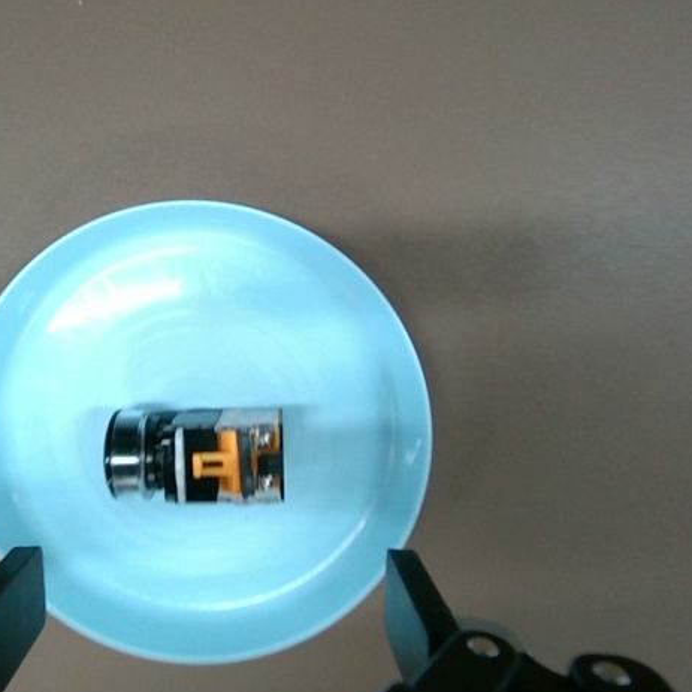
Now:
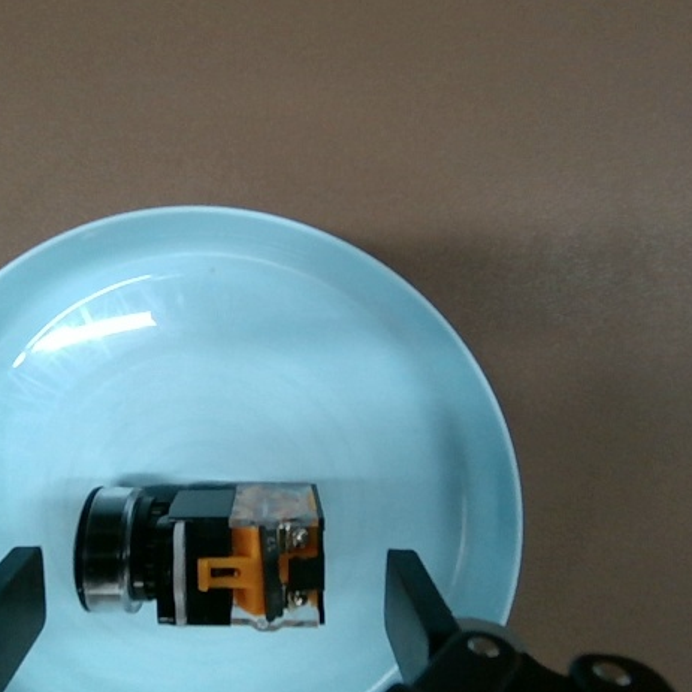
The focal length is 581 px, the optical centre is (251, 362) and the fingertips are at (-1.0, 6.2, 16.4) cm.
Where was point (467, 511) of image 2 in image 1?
[395, 429]
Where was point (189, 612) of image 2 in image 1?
[187, 493]
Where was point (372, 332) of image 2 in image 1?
[324, 295]
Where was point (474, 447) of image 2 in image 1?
[399, 382]
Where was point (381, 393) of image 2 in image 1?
[332, 342]
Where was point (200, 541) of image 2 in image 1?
[194, 443]
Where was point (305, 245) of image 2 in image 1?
[272, 229]
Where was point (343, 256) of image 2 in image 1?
[300, 237]
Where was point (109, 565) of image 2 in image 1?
[130, 465]
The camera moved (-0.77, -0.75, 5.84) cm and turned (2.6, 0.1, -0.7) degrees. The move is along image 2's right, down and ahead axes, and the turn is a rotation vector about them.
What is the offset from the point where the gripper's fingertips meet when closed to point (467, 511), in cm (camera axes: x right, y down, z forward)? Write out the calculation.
In image 1: (395, 429)
Lens distortion: small
Without the rotation = (395, 429) rotated by (-2.6, -0.1, 0.7) degrees = (394, 458)
Disparity in x = 394 − 467 = -73 px
Pixels from centre = 394 − 251 = 143 px
Depth = (focal length × move right − pixels from centre × move ahead) ÷ disparity = (581 × (-0.77) − 143 × 5.84) ÷ (-73) = (-447.37 − 835.12) ÷ (-73) = -1282.49 ÷ (-73) = 17.6 cm
Right of the camera = (x − centre x) × depth ÷ focal length = (467 − 251) × 17.6 ÷ 581 = 6.5 cm
Down from the camera = (y − centre y) × depth ÷ focal length = (511 − 362) × 17.6 ÷ 581 = 4.5 cm
From the fingertips = (right, down, depth) − fingertips = (6.5, 4.5, 17.6) − (-1.0, 6.2, 16.4) = (7.5, -1.7, 1.2) cm
Between the fingers? no
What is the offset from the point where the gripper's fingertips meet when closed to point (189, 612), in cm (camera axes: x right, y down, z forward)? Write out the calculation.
In image 1: (187, 493)
Lens distortion: small
Without the rotation = (187, 493) rotated by (-2.6, -0.1, 0.7) degrees = (183, 520)
Disparity in y = 520 − 612 = -92 px
Pixels from centre = 520 − 362 = 158 px
Depth = (focal length × move down − pixels from centre × move ahead) ÷ disparity = (581 × (-0.75) − 158 × 5.84) ÷ (-92) = (-435.75 − 922.72) ÷ (-92) = -1358.47 ÷ (-92) = 14.8 cm
Right of the camera = (x − centre x) × depth ÷ focal length = (189 − 251) × 14.8 ÷ 581 = -1.6 cm
Down from the camera = (y − centre y) × depth ÷ focal length = (612 − 362) × 14.8 ÷ 581 = 6.4 cm
From the fingertips = (right, down, depth) − fingertips = (-1.6, 6.4, 14.8) − (-1.0, 6.2, 16.4) = (-0.6, 0.2, -1.6) cm
Between the fingers? yes
